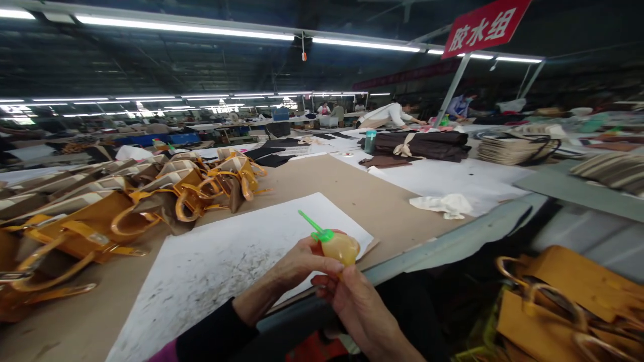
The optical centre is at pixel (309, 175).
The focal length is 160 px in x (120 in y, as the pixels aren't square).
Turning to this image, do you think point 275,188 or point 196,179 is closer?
point 196,179

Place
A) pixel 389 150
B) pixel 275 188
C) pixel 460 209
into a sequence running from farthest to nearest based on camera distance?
pixel 389 150 → pixel 275 188 → pixel 460 209

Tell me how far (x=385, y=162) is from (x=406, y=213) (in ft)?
1.81

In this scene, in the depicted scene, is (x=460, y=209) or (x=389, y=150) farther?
(x=389, y=150)

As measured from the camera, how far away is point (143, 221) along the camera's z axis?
0.47 m

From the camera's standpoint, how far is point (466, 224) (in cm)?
45.1

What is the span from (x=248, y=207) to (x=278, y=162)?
535 millimetres

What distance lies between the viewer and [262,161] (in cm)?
109.3

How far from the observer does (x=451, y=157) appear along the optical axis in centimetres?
97.2

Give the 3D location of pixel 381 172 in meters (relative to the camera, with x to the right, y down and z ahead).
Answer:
(0.384, -0.018, 0.833)

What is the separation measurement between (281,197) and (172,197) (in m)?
0.35

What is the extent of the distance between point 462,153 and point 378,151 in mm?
487

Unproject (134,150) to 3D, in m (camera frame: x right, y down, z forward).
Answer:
(-1.374, -0.255, 1.221)

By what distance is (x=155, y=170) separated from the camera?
2.178 feet

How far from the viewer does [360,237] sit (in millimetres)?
415

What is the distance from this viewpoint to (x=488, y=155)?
36.39 inches

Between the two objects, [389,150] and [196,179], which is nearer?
[196,179]

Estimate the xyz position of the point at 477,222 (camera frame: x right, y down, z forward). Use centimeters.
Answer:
(49.6, 18.9, 45.9)

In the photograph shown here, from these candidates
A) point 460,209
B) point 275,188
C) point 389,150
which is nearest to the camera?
point 460,209

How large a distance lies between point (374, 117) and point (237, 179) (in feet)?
7.36

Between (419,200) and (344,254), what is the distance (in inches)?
17.91

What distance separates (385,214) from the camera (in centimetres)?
50.5

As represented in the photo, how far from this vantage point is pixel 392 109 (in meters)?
2.04
